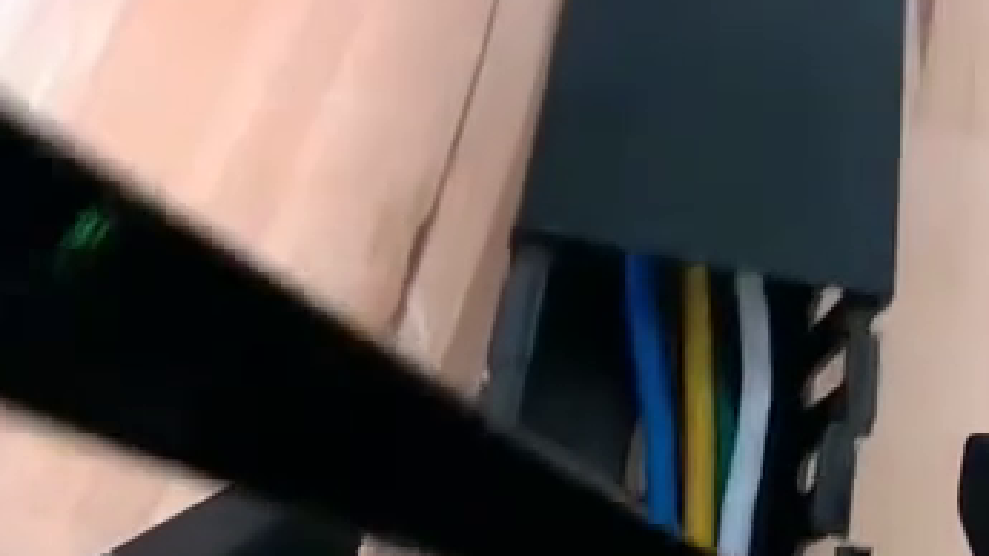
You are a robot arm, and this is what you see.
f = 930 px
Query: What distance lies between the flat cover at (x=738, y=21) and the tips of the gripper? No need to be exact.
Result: around 68 millimeters
